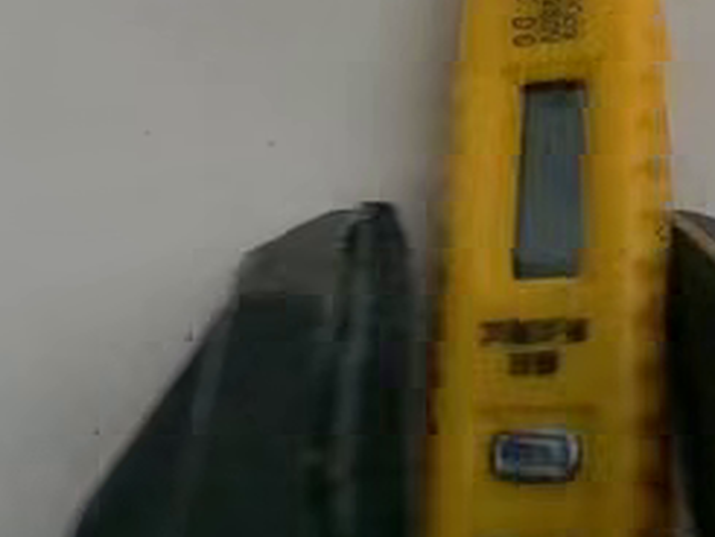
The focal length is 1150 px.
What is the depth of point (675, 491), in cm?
8.8
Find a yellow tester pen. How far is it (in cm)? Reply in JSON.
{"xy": [553, 494], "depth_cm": 8.4}
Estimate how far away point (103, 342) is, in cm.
10.4
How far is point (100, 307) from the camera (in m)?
0.105
